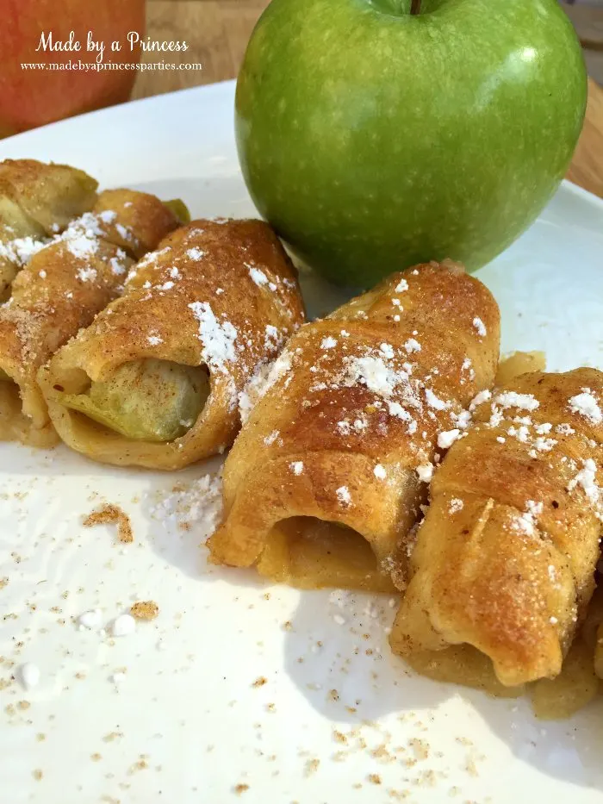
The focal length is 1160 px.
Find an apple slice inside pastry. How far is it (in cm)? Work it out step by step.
Location: (145, 400)
Opposite edges: (65, 405), (208, 395)
Size in pixels = √((208 − 65)² + (405 − 395)²) = 143 px
Real size ≈ 2.9 cm
Depth = focal length × real size ÷ size in pixels = 1160 × 2.9 ÷ 143 = 23.5 cm
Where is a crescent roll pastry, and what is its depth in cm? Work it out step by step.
Location: (356, 431)
Opposite edges: (263, 573), (462, 271)
Size in pixels = √((462 − 263)² + (573 − 271)²) = 362 px
Real size ≈ 6.9 cm
Depth = focal length × real size ÷ size in pixels = 1160 × 6.9 ÷ 362 = 22.1 cm
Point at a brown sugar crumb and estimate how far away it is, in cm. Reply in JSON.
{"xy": [109, 519], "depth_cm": 23.0}
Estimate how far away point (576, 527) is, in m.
0.203
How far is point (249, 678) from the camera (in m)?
0.207
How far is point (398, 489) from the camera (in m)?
0.214
